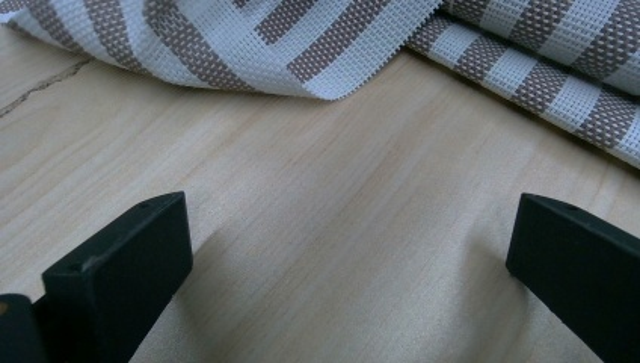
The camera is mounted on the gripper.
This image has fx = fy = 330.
[request] Depth to the spot at pixel column 575, row 117, please. (Unit: mm) Digits only.
[reply] 109
[request] Depth to the spot at pixel column 600, row 220, please. (Unit: mm) Digits only.
[reply] 67
[request] Depth to the spot at pixel column 559, row 207, please. (Unit: mm) Digits only.
[reply] 72
[request] Depth to the spot at pixel column 11, row 262, please. (Unit: mm) Digits only.
[reply] 97
[request] Depth to the spot at pixel column 284, row 133, please. (Unit: mm) Digits only.
[reply] 118
[request] Depth to the spot at pixel column 575, row 124, please. (Unit: mm) Digits only.
[reply] 109
